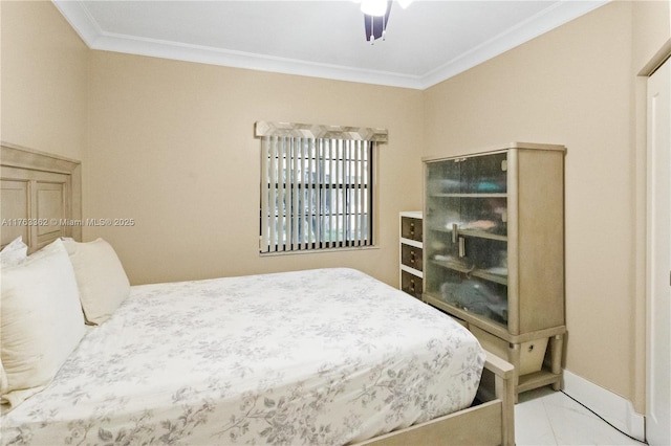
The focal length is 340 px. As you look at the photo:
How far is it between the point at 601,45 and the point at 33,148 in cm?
339

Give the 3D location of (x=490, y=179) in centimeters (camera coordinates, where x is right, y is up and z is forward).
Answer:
(110, 31, 241)

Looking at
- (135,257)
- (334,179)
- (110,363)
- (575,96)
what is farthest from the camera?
(334,179)

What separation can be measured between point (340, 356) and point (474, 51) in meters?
2.84

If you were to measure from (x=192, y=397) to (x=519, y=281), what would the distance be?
6.49ft

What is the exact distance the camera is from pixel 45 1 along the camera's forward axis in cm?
201

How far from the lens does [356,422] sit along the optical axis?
4.45 ft

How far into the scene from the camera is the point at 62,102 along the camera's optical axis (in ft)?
7.42

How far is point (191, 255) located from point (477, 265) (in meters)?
2.40

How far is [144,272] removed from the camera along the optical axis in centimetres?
291

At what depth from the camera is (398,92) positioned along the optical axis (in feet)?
12.1

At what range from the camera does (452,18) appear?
2.46 metres

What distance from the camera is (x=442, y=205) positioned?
2912 millimetres

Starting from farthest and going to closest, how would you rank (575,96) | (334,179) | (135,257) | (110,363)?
1. (334,179)
2. (135,257)
3. (575,96)
4. (110,363)

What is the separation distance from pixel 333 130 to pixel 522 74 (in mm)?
1641

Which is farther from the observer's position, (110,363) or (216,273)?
(216,273)

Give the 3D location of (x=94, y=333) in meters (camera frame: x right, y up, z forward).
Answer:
(-1.12, -0.52, 1.59)

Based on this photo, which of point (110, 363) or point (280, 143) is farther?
point (280, 143)

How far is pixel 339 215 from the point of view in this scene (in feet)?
11.5

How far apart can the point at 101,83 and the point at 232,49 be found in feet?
3.56

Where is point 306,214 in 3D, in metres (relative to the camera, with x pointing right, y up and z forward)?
(-0.29, 0.09, 3.37)

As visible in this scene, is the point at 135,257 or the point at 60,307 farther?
the point at 135,257

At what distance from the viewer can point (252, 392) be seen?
48.3 inches
